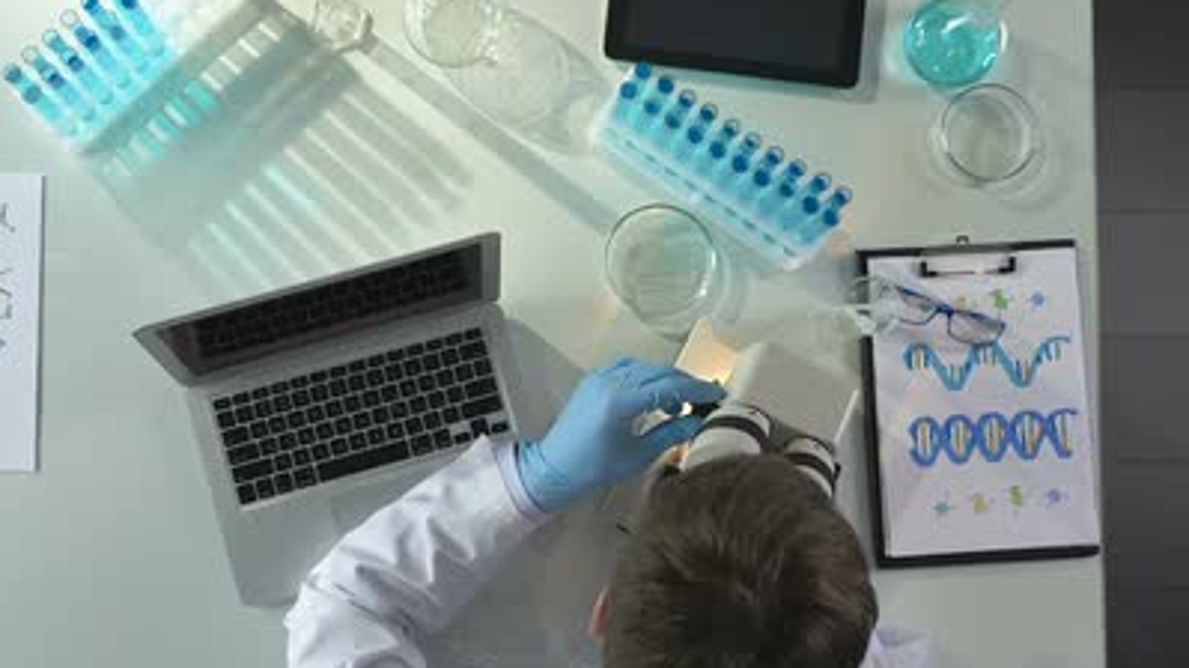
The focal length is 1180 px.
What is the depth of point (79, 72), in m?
1.146
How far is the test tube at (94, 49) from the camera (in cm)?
114.7
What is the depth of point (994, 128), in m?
1.174
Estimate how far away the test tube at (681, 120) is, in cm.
114.4
